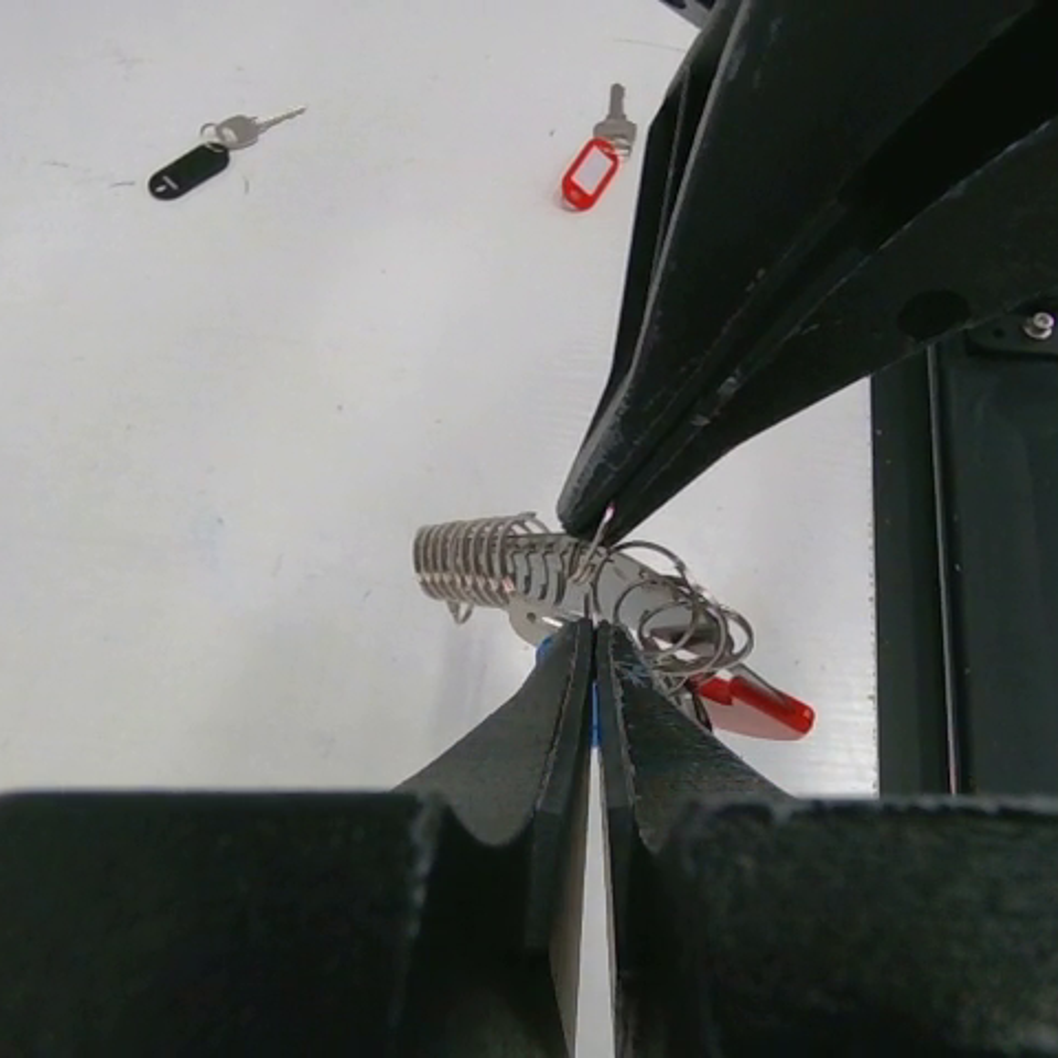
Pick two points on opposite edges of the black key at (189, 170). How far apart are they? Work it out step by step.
True size ≈ 4.6 cm
Endpoints: (153, 193), (225, 149)
Size in pixels = √((225 - 153)² + (193 - 149)²) = 84 px
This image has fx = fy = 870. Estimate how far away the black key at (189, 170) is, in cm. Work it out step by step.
Depth = focal length × true size / size in pixels = 870 × 4.6 / 84 = 47.6 cm
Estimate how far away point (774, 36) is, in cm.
9.0
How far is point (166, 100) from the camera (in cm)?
50.4
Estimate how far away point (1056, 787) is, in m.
0.348
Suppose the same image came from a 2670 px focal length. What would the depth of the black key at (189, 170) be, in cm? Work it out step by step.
Depth = focal length × true size / size in pixels = 2670 × 4.6 / 84 = 146.2 cm
